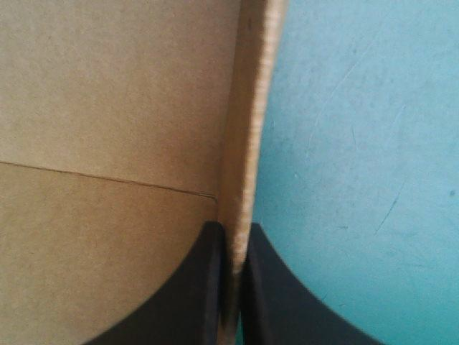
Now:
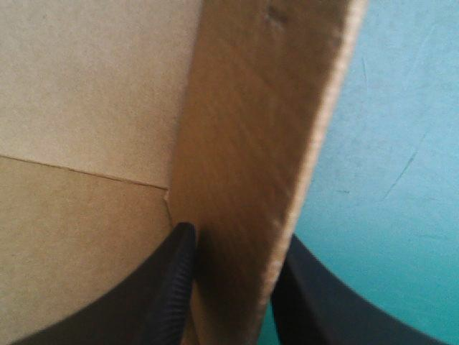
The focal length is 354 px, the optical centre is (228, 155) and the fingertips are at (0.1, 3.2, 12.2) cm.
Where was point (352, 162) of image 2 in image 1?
[349, 204]
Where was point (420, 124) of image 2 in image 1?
[399, 175]
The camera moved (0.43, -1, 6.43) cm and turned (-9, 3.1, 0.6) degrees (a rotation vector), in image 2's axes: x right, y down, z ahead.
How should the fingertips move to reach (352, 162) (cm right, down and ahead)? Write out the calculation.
In image 1: (349, 204)
Lens distortion: small
Without the rotation = (349, 204) rotated by (9, -3.1, -0.6) degrees = (327, 147)
Disparity in x = 327 - 352 = -25 px
Pixels from centre = 327 - 228 = 99 px
Depth = (focal length × move right - pixels from centre × move ahead) / disparity = (354 × 0.43 - 99 × 6.43) / (-25) = (152.22 - 636.57) / (-25) = -484.35 / (-25) = 19.4 cm
Right of the camera = (x - centre x) × depth / focal length = (352 - 228) × 19.4 / 354 = 6.8 cm
Down from the camera = (y - centre y) × depth / focal length = (162 - 155) × 19.4 / 354 = 0.4 cm
From the fingertips = (right, down, depth) - fingertips = (6.8, 0.4, 19.4) - (0.1, 3.2, 12.2) = (6.7, -2.8, 7.2) cm
Between the fingers? no
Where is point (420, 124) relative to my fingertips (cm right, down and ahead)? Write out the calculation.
In image 1: (399, 175)
Lens distortion: small
Without the rotation = (399, 175) rotated by (9, -3.1, -0.6) degrees = (376, 118)
Disparity in x = 376 - 420 = -44 px
Pixels from centre = 376 - 228 = 148 px
Depth = (focal length × move right - pixels from centre × move ahead) / disparity = (354 × 0.43 - 148 × 6.43) / (-44) = (152.22 - 951.64) / (-44) = -799.42 / (-44) = 18.2 cm
Right of the camera = (x - centre x) × depth / focal length = (420 - 228) × 18.2 / 354 = 9.9 cm
Down from the camera = (y - centre y) × depth / focal length = (124 - 155) × 18.2 / 354 = -1.6 cm
From the fingertips = (right, down, depth) - fingertips = (9.9, -1.6, 18.2) - (0.1, 3.2, 12.2) = (9.8, -4.8, 6.0) cm
Between the fingers? no
